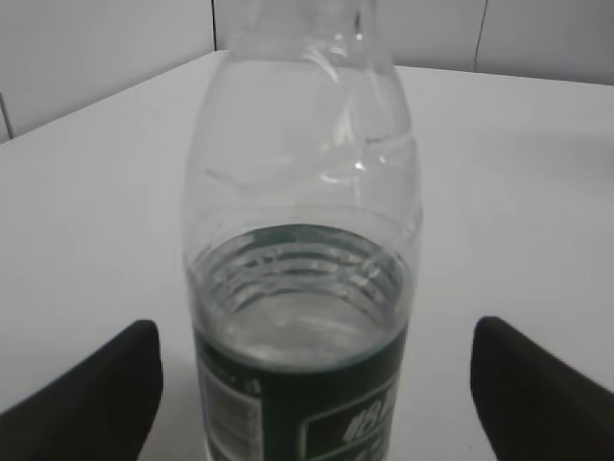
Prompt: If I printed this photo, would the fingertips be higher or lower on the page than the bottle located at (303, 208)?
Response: lower

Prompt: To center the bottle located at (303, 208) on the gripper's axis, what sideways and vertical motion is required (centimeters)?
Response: left 0.6 centimeters, down 3.1 centimeters

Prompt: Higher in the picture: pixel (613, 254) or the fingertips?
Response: pixel (613, 254)

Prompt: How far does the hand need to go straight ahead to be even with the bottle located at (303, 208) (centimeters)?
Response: 19.0 centimeters

